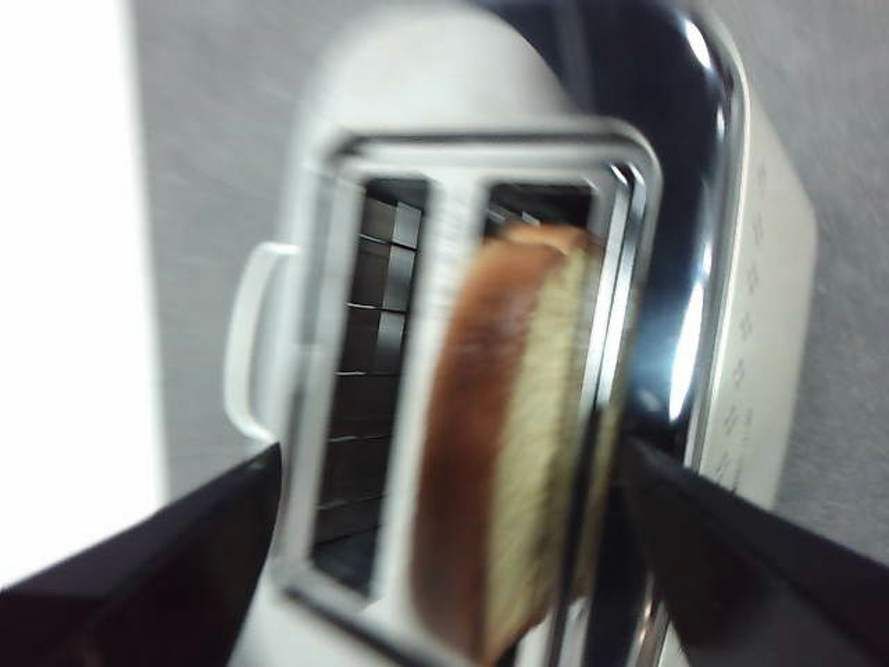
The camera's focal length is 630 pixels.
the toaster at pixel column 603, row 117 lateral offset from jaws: 1.6 in to the right.
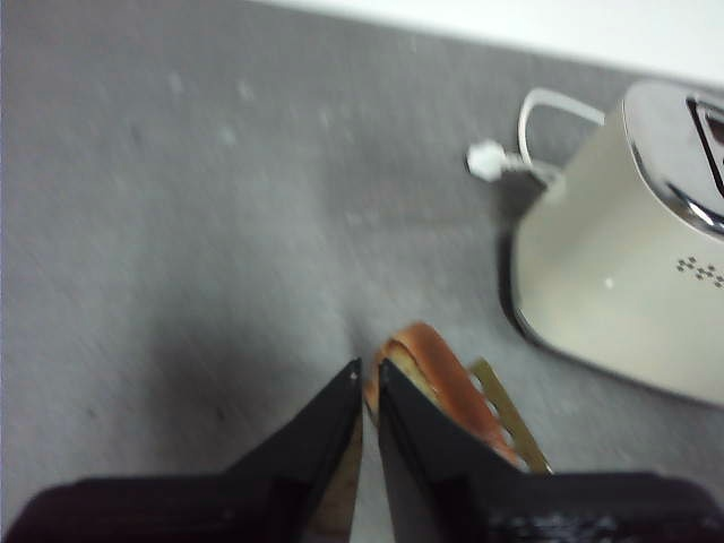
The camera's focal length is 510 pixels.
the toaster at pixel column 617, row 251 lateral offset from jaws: 6.2 in to the right.
